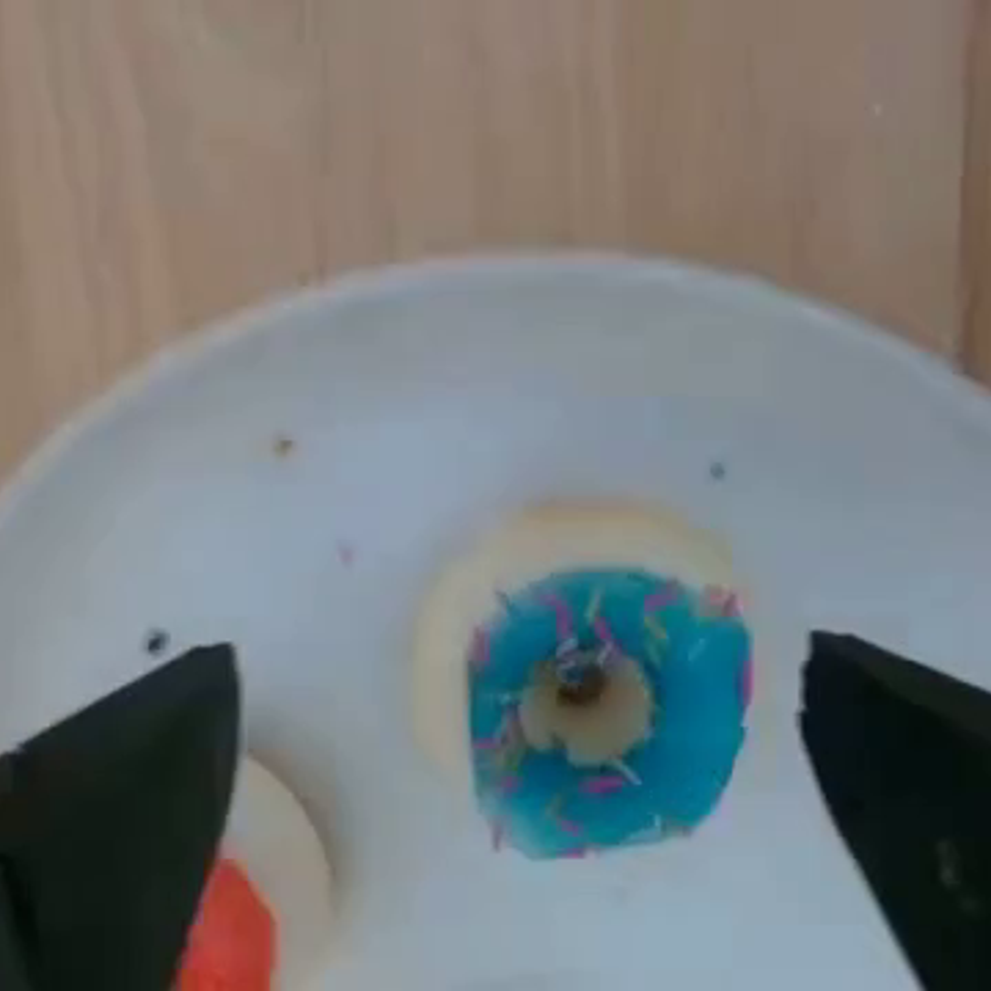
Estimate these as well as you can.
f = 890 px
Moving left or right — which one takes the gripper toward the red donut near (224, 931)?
Left
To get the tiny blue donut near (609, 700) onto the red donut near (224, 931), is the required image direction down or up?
Down
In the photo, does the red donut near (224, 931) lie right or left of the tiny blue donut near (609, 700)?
Left
